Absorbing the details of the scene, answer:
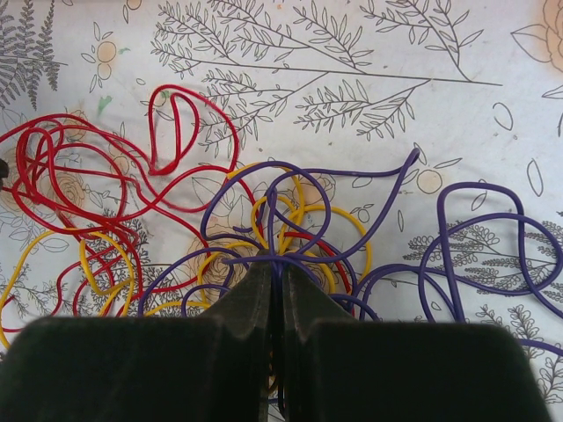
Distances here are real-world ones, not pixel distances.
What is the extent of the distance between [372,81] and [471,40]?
0.122 feet

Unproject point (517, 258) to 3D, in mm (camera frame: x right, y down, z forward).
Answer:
(86, 16, 124)

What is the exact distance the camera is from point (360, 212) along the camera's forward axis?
0.142 meters

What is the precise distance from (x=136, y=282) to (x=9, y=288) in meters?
0.099

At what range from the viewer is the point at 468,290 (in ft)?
0.427

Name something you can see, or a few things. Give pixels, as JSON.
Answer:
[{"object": "purple cable", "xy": [307, 176]}]

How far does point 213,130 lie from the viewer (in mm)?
162

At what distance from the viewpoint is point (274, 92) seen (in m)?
0.151

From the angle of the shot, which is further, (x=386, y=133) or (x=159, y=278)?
(x=159, y=278)

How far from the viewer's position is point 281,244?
150 mm

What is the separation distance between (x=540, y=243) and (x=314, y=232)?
83mm

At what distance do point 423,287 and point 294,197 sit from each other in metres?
0.064

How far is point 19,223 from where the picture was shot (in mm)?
209

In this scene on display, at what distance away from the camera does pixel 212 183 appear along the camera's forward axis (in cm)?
16.4

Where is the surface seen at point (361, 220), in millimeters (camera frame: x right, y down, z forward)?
(33, 2, 142)

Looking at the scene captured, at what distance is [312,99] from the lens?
0.146 metres

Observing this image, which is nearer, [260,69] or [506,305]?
[506,305]

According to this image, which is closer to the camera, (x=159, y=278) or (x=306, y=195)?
(x=306, y=195)
